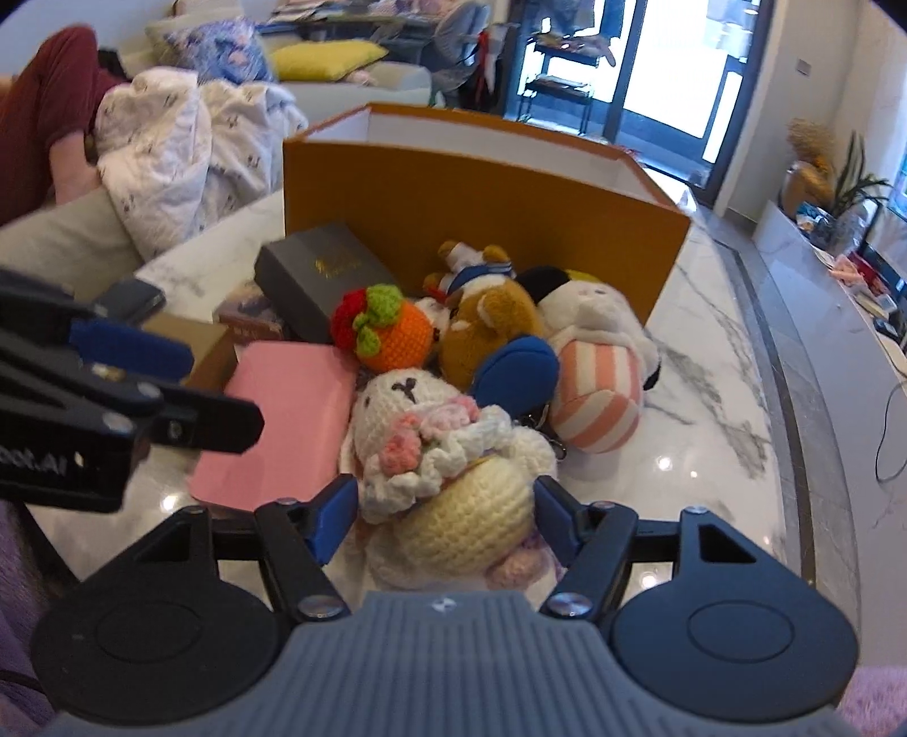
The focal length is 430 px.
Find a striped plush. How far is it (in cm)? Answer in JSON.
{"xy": [596, 407], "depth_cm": 20.1}
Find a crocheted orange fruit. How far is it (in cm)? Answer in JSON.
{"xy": [389, 334], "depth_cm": 21.7}
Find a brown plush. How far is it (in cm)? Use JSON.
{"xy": [496, 310], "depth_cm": 19.8}
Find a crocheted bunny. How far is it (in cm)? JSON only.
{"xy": [448, 471], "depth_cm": 12.2}
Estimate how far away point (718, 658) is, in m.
0.039
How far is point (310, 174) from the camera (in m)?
0.278
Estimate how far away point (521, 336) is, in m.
0.203
